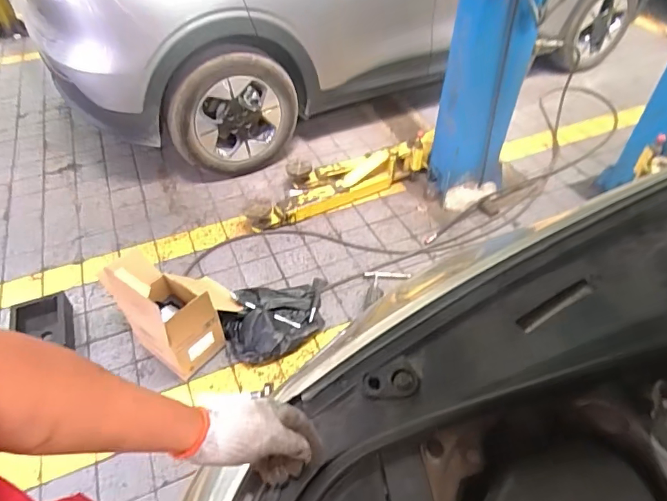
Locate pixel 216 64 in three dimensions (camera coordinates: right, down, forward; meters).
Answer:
(-0.539, -0.854, 2.107)

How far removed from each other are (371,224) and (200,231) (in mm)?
797

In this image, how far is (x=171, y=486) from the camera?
4.460ft

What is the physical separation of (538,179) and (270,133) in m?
1.359

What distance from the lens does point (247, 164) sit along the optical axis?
8.080 feet

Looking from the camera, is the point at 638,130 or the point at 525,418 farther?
the point at 638,130

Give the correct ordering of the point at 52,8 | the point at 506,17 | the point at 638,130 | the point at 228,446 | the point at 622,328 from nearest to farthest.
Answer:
the point at 228,446 < the point at 622,328 < the point at 506,17 < the point at 638,130 < the point at 52,8

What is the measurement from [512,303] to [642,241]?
24.7cm

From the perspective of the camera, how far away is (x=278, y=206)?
2084mm

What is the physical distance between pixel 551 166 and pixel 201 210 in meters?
1.776

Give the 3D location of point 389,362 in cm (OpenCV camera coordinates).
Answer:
(7.8, 15.4, 62.9)

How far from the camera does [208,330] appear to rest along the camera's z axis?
1588mm

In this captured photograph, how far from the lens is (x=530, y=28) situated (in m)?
1.582

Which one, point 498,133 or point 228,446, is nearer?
point 228,446

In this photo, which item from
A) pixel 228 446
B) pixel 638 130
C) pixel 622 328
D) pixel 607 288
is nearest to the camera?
pixel 228 446

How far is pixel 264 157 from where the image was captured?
2.416 metres

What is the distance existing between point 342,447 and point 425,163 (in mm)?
1776

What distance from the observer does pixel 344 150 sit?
2443 millimetres

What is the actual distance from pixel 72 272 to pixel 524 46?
2.081 meters

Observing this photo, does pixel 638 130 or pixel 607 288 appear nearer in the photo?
pixel 607 288

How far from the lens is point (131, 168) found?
2682 mm

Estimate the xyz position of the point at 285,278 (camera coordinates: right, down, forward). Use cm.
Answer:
(-19.9, 11.6, 190.0)

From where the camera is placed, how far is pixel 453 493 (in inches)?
21.61
